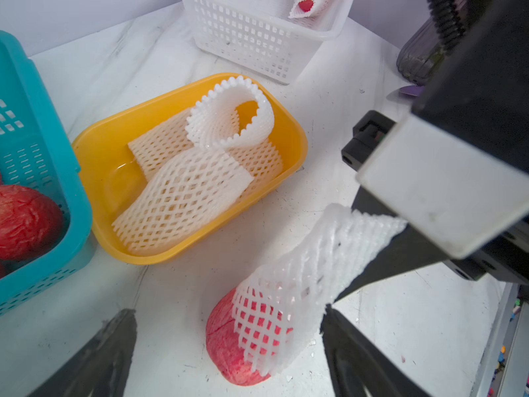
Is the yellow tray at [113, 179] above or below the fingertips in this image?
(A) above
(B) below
(A) above
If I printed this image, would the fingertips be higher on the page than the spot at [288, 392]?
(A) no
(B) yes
(B) yes
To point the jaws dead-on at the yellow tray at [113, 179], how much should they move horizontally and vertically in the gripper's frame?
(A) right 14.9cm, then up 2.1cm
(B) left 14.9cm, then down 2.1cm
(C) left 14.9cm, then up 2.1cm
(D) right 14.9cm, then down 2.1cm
(B) left 14.9cm, then down 2.1cm
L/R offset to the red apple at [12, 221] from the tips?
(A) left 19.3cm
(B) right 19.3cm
(A) left 19.3cm
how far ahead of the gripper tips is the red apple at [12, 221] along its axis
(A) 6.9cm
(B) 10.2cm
(B) 10.2cm
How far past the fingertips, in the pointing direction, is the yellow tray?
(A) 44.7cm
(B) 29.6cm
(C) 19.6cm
(C) 19.6cm
